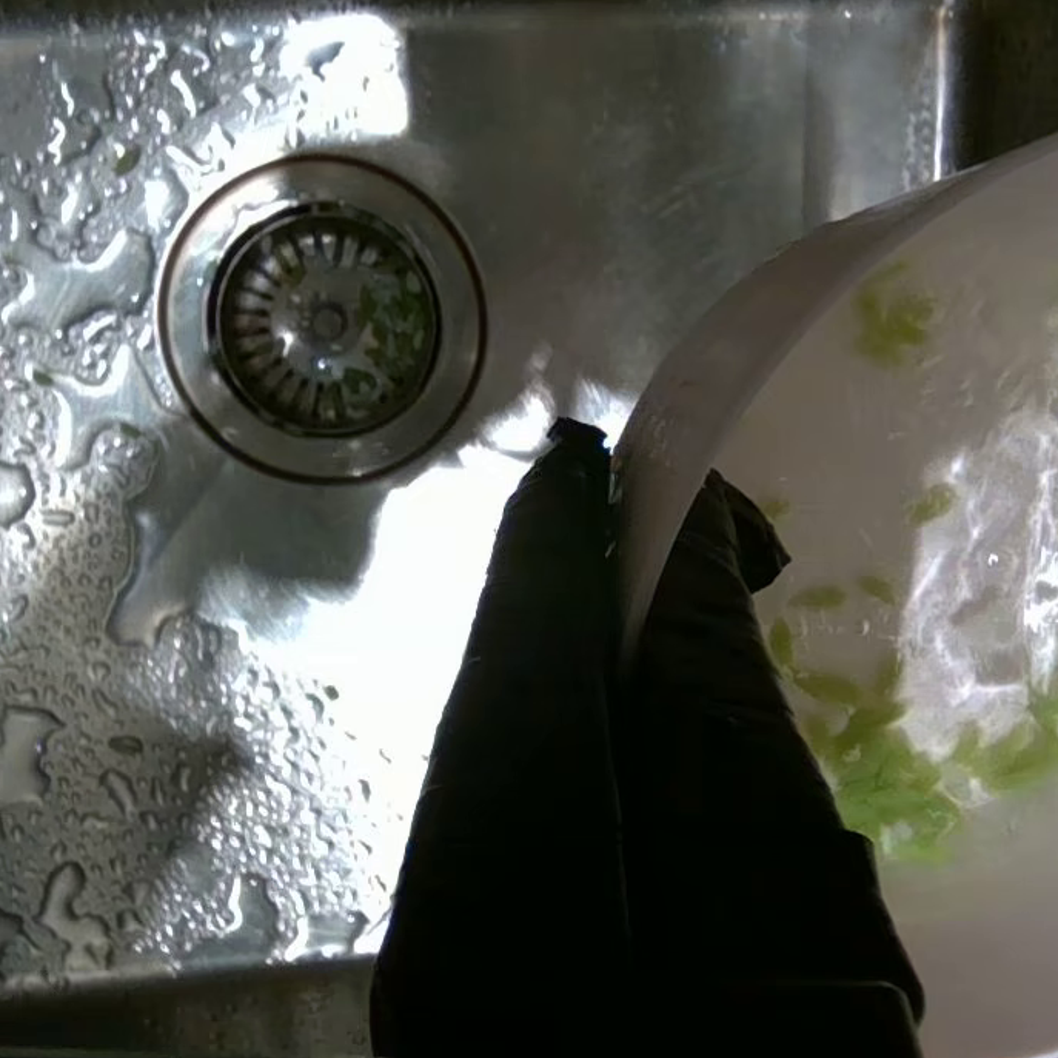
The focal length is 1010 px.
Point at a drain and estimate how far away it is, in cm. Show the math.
Location: (324, 318)
Edges: (321, 159), (321, 479)
Apparent span = 479 - 159 = 320 px
Physical span ≈ 11.9 cm
Distance from the camera = focal length × physical span / apparent span = 1010 × 11.9 / 320 = 37.6 cm
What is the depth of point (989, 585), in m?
0.172
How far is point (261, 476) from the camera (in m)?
0.394
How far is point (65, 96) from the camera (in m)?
0.343
